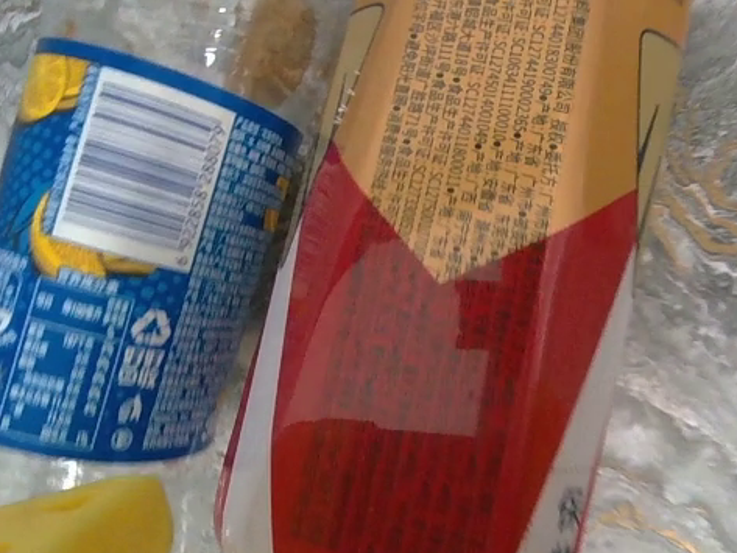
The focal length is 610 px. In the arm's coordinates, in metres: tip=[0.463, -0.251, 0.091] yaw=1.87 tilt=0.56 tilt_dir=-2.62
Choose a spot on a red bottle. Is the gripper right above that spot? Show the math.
Red bottle: pixel (440, 374)
Where the gripper would land: (455, 511)
Offset right in the image: about -0.003 m
Offset up in the image: about 0.022 m
Image right, in the arm's axes = (cos(yaw), sin(yaw)) = (cos(1.87), sin(1.87)) = (-0.295, 0.956)
Image up, in the arm's axes = (-sin(yaw), cos(yaw)) = (-0.956, -0.295)
Move = offset right * image right + offset up * image up = -0.003 * (-0.295, 0.956) + 0.022 * (-0.956, -0.295) = (-0.020, -0.009) m
Target = tip + move = (0.463, -0.251) + (-0.020, -0.009) = (0.443, -0.260) m
Length of the move = sqrt((-0.020)^2 + (-0.009)^2) = 0.022 m
Lined up (within 0.02 m)? 0.022 >= 0.02, so no
